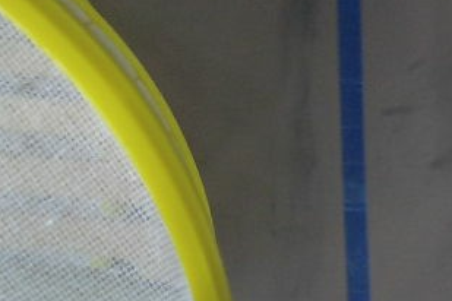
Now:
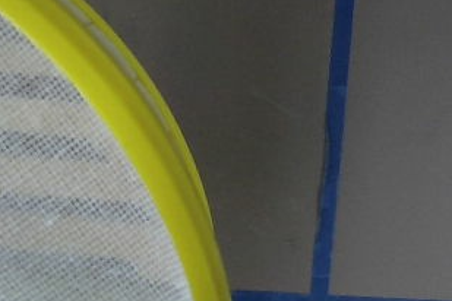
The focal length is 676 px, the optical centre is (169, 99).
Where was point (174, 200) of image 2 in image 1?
moved
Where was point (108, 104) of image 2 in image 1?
moved
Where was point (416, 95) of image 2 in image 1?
out of view
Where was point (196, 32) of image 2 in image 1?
out of view
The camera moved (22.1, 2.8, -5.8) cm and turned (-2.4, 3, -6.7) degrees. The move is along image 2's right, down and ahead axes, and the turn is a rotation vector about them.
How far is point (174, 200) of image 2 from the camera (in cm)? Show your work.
In image 1: it moved, so can't triangulate
Estimated depth ~ 12.0 cm
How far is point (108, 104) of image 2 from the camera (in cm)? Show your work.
In image 1: it moved, so can't triangulate
Estimated depth ~ 11.5 cm
